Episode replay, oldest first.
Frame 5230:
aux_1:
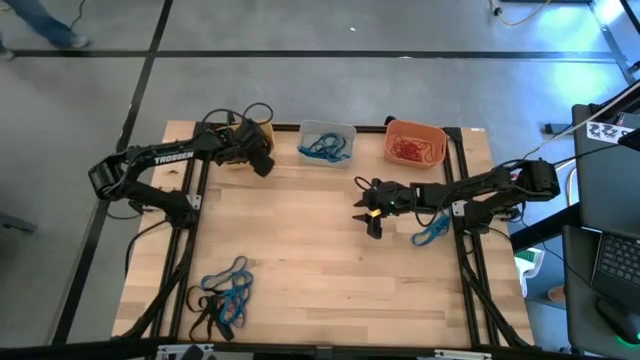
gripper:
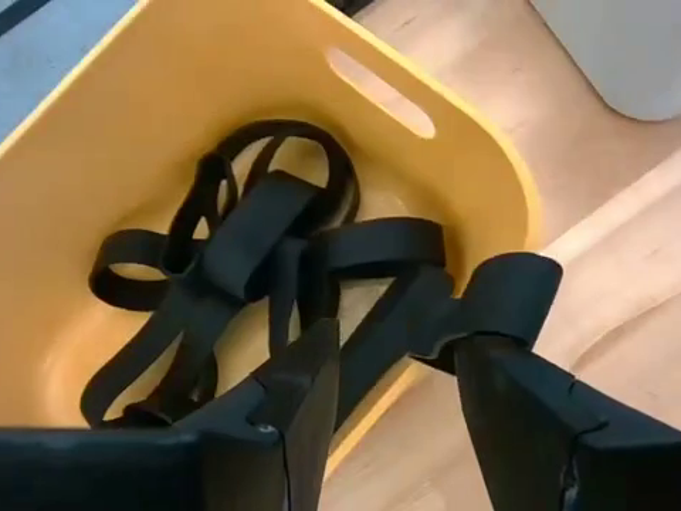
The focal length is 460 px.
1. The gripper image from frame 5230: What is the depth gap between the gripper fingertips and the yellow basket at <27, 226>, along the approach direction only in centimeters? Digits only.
5.1
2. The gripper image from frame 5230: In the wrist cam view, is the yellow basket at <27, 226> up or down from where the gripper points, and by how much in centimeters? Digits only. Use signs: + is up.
1.4
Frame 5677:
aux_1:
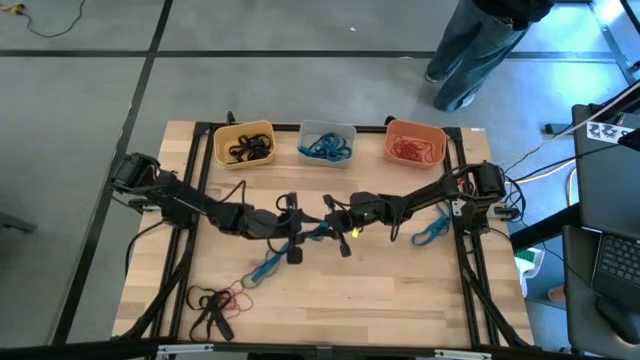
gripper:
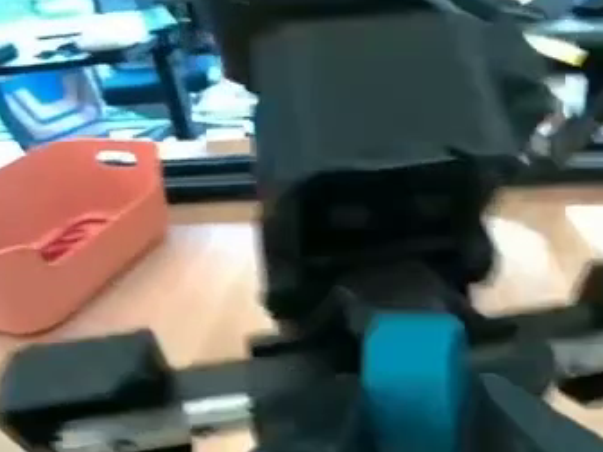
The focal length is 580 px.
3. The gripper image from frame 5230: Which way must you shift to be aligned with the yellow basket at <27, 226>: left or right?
left
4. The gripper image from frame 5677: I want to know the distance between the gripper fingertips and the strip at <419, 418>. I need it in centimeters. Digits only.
1.0
